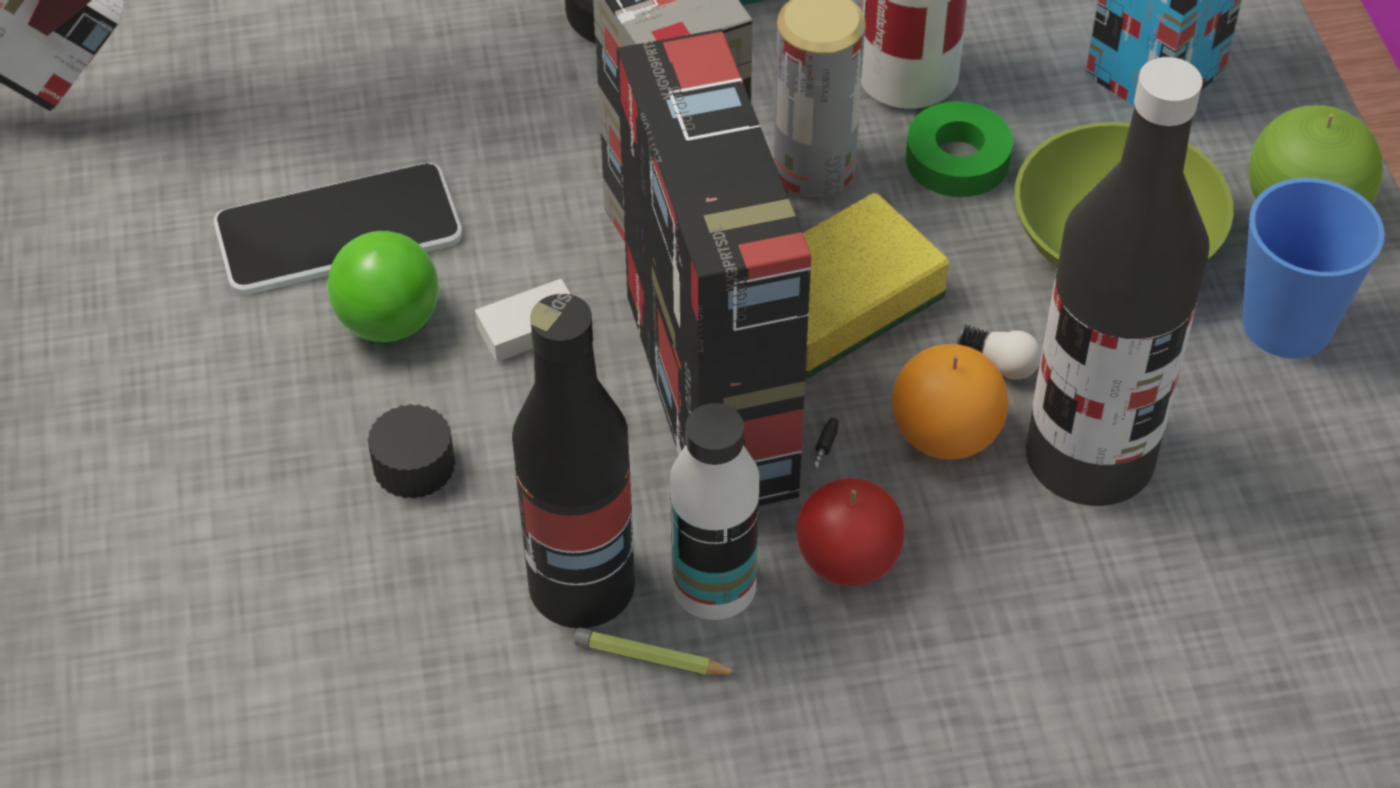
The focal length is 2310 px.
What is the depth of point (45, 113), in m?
1.533
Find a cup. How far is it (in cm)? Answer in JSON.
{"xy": [1312, 242], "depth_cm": 139.8}
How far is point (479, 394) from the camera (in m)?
1.384
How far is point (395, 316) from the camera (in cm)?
136.8
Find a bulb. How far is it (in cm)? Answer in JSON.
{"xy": [1004, 350], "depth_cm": 137.1}
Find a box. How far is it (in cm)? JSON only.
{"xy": [713, 250], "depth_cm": 117.3}
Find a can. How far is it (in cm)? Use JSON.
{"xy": [818, 95], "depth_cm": 140.7}
